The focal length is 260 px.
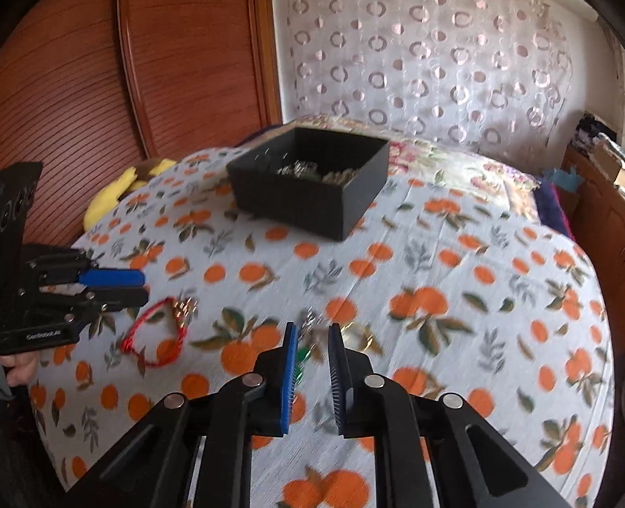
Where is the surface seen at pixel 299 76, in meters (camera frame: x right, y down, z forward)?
(-0.111, -1.579, 1.868)

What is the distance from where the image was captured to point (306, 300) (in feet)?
0.59

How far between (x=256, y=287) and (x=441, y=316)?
138 millimetres

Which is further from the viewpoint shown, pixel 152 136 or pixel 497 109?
pixel 497 109

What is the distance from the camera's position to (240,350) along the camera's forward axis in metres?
0.15

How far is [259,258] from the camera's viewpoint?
0.698ft

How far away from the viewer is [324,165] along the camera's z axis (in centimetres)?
31.1

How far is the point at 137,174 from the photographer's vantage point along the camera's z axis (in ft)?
1.71

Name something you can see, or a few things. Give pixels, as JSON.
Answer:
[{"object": "wooden wardrobe", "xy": [107, 72]}, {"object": "green bracelet", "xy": [301, 355]}]

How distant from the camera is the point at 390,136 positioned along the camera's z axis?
1178mm

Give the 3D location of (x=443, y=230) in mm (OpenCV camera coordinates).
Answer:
(127, -24, 224)

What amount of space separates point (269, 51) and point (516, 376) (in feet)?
8.05

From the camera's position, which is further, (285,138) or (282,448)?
(285,138)

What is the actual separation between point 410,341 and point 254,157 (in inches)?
9.09

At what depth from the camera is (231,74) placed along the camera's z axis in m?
0.95

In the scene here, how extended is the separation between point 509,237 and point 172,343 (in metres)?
0.33

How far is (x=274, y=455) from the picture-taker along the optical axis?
4.12 inches

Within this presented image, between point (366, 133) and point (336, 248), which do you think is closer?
point (336, 248)
